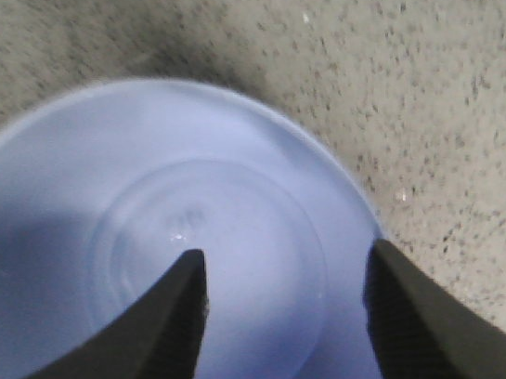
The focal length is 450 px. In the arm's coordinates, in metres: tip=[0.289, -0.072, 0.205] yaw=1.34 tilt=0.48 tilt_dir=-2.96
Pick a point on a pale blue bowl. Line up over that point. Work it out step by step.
Pale blue bowl: at (99, 182)
Going straight down, the gripper lands at: (327, 241)
Offset right in the image ≈ -0.090 m
Offset up in the image ≈ 0.028 m
Image right, in the arm's axes = (cos(yaw), sin(yaw)) = (cos(1.34), sin(1.34)) = (0.229, 0.973)
Image up, in the arm's axes = (-sin(yaw), cos(yaw)) = (-0.973, 0.229)
Move = offset right × image right + offset up × image up = -0.090 × (0.229, 0.973) + 0.028 × (-0.973, 0.229) = (-0.048, -0.081) m
Target = tip + move = (0.289, -0.072) + (-0.048, -0.081) = (0.241, -0.153) m
Length of the move = √((-0.048)² + (-0.081)²) = 0.094 m
Lined up before moving (within 0.02 m)? 0.094 ≥ 0.02, so no
